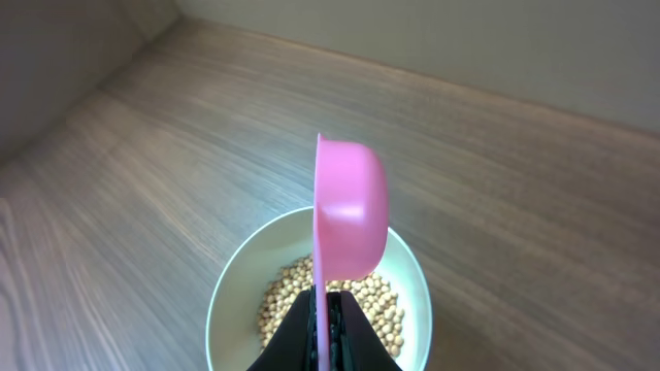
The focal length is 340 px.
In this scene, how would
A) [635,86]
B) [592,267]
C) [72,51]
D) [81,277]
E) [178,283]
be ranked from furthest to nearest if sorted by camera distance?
[72,51]
[81,277]
[178,283]
[635,86]
[592,267]

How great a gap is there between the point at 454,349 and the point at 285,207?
0.24m

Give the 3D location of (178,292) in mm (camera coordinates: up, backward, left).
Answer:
(-129, -401, 178)

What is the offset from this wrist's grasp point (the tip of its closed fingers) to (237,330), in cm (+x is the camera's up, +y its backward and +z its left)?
(-8.5, -17.9, 7.3)

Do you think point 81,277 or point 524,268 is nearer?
point 524,268

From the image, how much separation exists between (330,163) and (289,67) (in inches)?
18.85

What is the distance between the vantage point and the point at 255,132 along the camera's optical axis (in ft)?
1.69

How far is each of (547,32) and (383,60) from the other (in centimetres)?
22.7

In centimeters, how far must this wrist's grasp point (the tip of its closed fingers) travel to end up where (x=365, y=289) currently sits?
20.2

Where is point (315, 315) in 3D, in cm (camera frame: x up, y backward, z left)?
(-3.1, -7.8, 0.3)

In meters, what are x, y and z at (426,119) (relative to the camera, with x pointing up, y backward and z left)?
(0.085, -0.432, -0.129)

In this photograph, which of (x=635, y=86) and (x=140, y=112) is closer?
(x=635, y=86)

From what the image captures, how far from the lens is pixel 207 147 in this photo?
1.739 ft

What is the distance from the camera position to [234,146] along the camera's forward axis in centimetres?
51.1

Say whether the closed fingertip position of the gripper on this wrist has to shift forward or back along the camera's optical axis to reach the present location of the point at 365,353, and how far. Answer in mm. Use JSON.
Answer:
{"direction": "back", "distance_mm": 35}

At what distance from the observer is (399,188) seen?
38.9 cm

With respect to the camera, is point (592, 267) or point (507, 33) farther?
point (507, 33)

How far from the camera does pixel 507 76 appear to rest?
0.39m

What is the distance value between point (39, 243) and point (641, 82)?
80.4cm

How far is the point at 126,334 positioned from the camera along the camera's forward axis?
391 mm

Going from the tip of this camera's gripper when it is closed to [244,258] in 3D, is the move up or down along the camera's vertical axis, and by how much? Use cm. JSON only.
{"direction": "down", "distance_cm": 2.8}

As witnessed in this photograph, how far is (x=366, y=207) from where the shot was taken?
14.3 centimetres

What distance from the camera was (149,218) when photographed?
0.48 meters

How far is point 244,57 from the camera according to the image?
2.107 feet

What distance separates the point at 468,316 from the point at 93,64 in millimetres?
869

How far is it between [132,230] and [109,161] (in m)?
0.18

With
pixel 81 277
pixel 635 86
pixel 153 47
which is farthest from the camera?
pixel 153 47
